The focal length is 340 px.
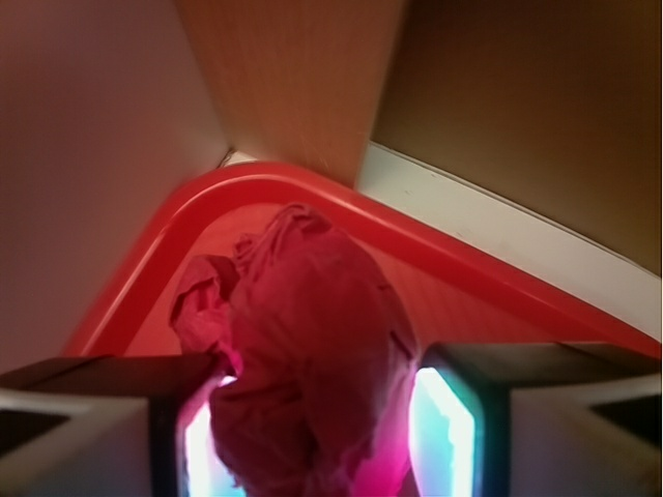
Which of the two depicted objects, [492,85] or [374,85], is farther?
[492,85]

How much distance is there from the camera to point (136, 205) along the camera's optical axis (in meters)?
0.143

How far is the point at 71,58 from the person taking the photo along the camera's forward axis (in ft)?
0.303

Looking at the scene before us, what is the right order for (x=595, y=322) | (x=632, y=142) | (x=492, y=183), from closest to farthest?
(x=632, y=142) → (x=595, y=322) → (x=492, y=183)

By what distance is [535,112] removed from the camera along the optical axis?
135 mm

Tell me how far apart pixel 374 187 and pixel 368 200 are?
0.096ft

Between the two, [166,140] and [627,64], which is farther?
[166,140]

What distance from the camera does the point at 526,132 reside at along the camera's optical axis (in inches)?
5.73

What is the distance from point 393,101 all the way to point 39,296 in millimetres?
172

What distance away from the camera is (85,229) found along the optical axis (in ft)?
0.413

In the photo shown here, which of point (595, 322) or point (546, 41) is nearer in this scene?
point (546, 41)

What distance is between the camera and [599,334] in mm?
149

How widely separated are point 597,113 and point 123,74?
6.88 inches

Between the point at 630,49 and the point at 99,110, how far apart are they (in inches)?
6.98

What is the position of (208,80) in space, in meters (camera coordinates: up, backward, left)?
(0.073, -0.140, 0.045)

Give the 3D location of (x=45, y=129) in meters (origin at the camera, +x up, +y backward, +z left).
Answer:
(0.037, -0.095, 0.081)

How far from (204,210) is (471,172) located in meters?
0.141

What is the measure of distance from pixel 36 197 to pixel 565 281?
0.759ft

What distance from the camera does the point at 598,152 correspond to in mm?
136

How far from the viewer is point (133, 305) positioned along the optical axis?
5.95 inches

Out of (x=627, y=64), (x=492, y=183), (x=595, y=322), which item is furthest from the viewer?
(x=492, y=183)

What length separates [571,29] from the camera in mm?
102

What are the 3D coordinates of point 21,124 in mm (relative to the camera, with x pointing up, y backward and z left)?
(36, -88, 83)
